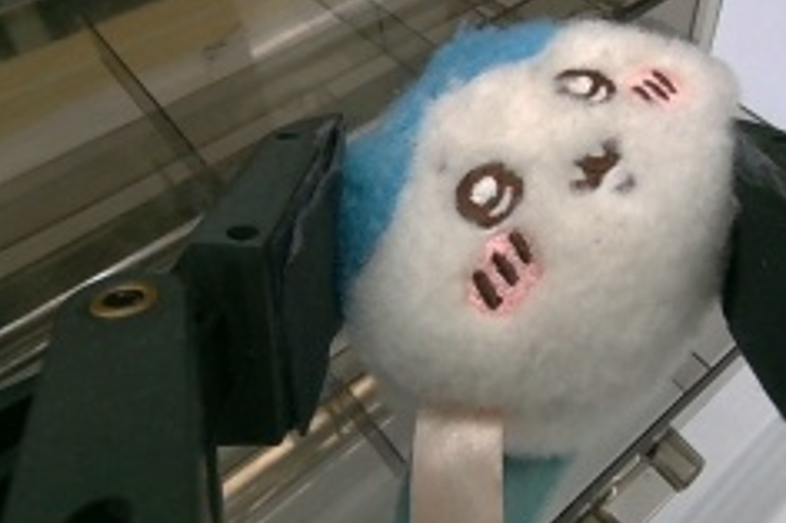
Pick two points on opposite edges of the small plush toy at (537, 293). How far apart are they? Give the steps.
True size ≈ 5.5 cm
Endpoints: (537, 21), (537, 471)
Size in pixels = 471 - 21 = 450 px
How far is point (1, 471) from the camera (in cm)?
6.4
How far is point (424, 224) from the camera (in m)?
0.078
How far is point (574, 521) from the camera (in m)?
0.152
